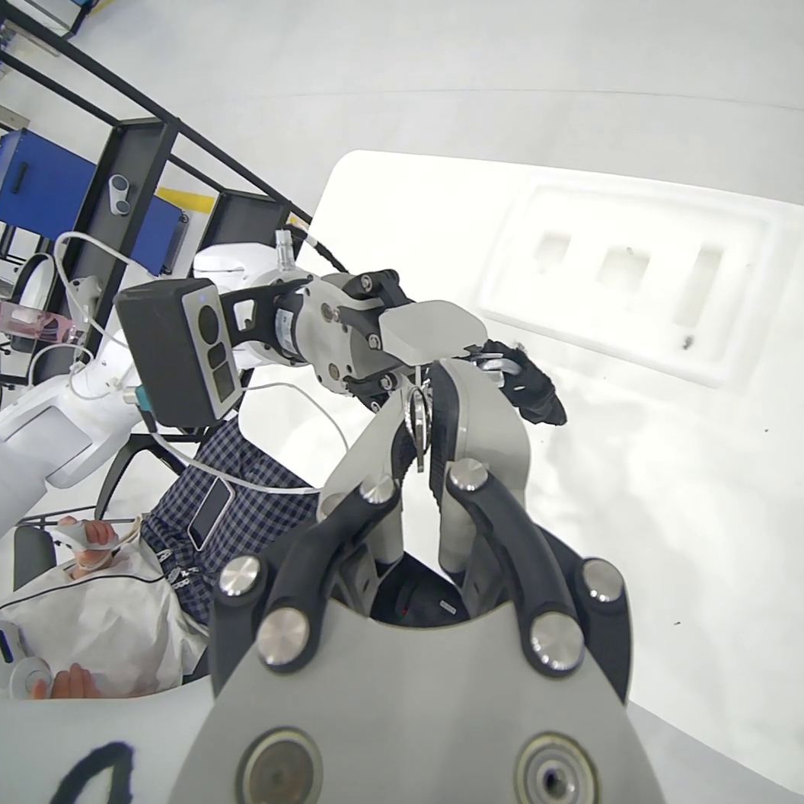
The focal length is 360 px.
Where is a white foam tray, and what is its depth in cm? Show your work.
Position in the image: (628, 267)
Endpoints: (505, 221), (759, 300)
Span in the image = sqrt((759 - 505)^2 + (300 - 221)^2) = 266 px
Physical span: about 32.4 cm
Distance from the camera = focal length * physical span / span in the image = 360 * 32.4 / 266 = 43.8 cm
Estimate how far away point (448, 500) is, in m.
0.09
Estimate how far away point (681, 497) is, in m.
0.40
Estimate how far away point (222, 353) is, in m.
0.19
